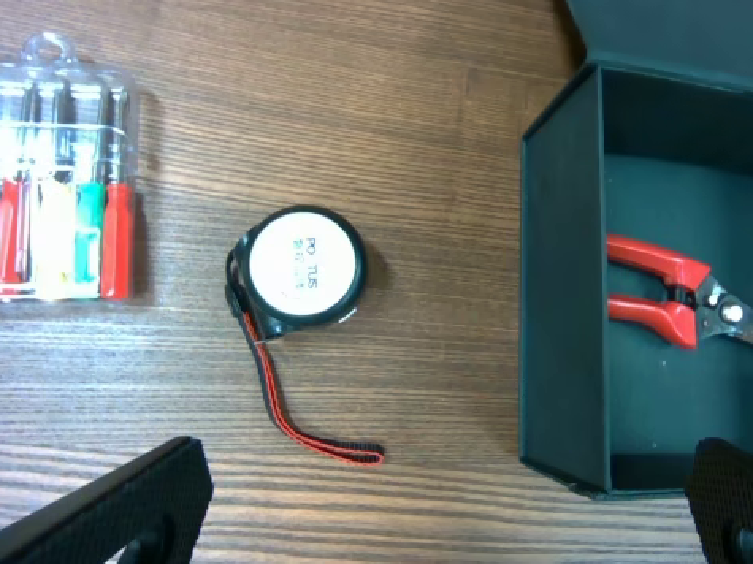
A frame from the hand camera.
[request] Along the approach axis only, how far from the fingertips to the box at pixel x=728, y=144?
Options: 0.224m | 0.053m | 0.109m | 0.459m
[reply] 0.224m
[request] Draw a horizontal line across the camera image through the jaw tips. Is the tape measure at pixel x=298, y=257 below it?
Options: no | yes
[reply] no
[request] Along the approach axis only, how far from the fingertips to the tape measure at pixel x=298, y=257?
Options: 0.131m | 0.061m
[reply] 0.131m
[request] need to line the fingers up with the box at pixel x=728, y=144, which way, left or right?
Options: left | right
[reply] right
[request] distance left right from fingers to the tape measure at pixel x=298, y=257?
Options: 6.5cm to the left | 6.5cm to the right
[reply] 6.5cm to the left
